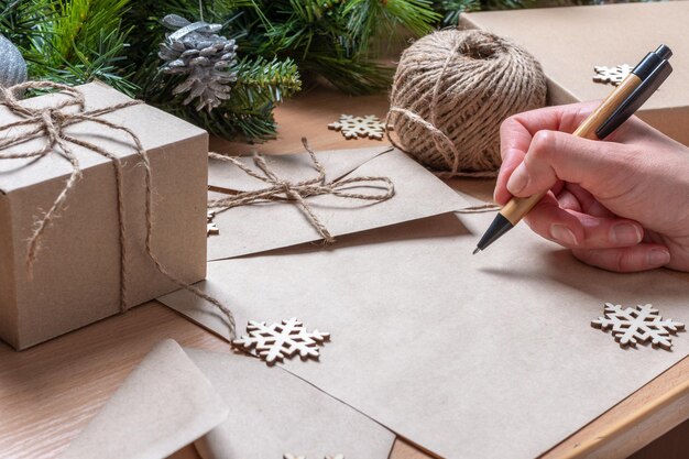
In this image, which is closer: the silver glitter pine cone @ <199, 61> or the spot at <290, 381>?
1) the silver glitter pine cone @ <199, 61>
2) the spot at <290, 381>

2) the spot at <290, 381>

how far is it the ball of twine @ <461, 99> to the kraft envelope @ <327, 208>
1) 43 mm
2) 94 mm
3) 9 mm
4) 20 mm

2) 94 mm

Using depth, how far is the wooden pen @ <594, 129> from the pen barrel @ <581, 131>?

7 mm

